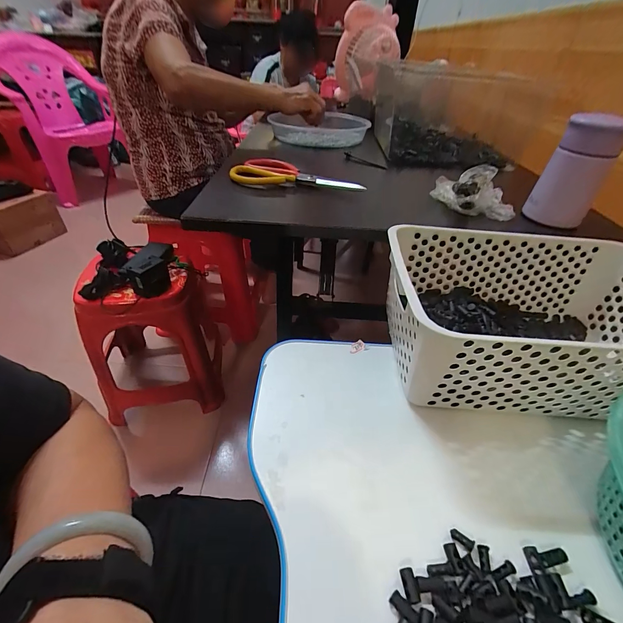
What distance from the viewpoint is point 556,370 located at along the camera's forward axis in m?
0.269

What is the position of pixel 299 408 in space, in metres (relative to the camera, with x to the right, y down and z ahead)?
(-0.012, 0.097, 0.316)

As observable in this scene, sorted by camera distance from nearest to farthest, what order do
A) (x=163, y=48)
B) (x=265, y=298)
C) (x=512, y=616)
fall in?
(x=512, y=616), (x=163, y=48), (x=265, y=298)

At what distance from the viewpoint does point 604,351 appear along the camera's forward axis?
0.252 m

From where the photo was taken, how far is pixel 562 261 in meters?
0.427

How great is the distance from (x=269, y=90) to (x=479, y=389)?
793 millimetres

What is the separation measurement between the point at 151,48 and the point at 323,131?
461mm

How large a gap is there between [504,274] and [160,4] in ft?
3.185

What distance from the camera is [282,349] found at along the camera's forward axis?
1.228ft

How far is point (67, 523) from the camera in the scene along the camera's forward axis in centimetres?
16.8

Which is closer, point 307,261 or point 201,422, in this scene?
point 201,422

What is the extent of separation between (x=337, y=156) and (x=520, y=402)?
1.947 feet

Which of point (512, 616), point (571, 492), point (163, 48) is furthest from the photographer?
point (163, 48)

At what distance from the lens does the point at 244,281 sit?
52.33 inches

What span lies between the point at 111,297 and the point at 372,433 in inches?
28.06

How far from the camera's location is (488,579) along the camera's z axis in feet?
0.707

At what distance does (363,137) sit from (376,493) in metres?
0.768

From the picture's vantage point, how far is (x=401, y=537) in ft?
0.772

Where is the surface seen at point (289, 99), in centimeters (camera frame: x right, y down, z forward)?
(-5.2, -50.1, 75.9)

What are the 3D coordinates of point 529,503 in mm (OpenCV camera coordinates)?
(179, 157, 262)

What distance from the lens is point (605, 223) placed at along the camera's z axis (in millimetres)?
458

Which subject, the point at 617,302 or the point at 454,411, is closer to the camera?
the point at 454,411

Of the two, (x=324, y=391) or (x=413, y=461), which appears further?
(x=324, y=391)
